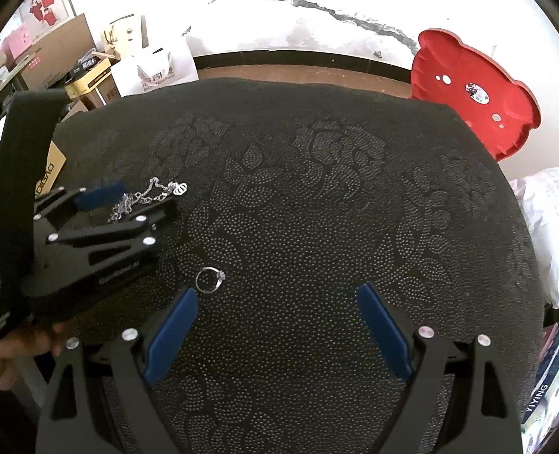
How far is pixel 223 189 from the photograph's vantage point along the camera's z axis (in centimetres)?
18.5

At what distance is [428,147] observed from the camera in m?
0.21

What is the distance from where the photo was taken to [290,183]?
0.605 feet

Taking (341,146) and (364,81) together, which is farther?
(364,81)

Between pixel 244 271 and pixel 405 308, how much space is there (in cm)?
11.8

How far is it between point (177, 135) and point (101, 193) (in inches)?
4.26

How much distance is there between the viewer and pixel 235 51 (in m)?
1.10

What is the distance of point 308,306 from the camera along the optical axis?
0.464 feet

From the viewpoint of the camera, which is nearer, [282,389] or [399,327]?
[399,327]

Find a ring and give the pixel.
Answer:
[210, 279]

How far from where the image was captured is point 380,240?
16.0cm

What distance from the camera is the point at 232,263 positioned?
6.13 inches

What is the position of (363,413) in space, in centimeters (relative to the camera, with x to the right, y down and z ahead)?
(5.6, 12.4, 10.5)

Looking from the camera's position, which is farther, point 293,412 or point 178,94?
point 178,94

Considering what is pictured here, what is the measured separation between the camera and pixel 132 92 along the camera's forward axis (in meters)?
0.85

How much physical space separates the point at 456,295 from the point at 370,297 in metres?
0.11

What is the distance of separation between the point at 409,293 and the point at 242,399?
0.449 ft

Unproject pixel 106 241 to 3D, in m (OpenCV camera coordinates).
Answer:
(-0.101, 0.008, 0.104)
